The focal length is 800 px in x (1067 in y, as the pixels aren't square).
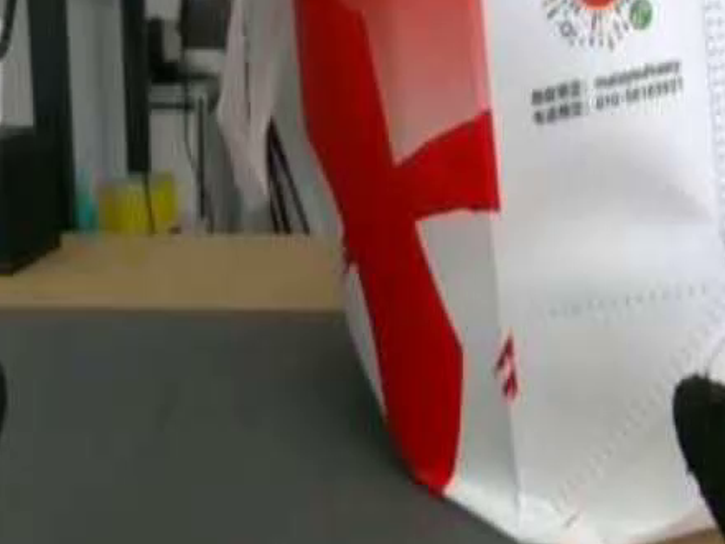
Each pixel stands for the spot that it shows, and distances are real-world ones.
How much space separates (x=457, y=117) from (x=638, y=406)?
119 mm

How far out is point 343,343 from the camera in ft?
1.88

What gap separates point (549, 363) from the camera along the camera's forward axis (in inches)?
13.61

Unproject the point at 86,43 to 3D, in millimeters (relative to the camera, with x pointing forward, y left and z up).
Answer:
(1186, 412, 252)

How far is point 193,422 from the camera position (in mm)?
452

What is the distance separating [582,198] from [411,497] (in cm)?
13.1

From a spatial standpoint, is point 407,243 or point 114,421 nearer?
point 407,243

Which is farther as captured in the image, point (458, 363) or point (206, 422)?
point (206, 422)

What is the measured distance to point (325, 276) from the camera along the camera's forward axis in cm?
73.3

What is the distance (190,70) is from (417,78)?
6.296 feet

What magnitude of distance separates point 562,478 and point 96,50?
1074mm

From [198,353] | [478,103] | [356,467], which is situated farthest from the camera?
[198,353]

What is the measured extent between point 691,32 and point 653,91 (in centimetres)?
2.2

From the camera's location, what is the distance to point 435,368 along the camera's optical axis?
0.37m

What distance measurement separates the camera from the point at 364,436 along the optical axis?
0.45 m

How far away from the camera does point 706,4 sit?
0.34 m

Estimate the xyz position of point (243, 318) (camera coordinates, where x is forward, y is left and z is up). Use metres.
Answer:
(0.617, 0.094, -0.029)

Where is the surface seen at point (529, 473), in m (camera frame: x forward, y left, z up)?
(0.349, -0.071, -0.066)

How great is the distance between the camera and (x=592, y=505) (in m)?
0.35

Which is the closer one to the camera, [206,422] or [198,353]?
[206,422]

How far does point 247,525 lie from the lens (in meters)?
0.36

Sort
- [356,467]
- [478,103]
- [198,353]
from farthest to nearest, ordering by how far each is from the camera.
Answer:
[198,353] → [356,467] → [478,103]

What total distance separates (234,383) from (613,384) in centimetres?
24.3
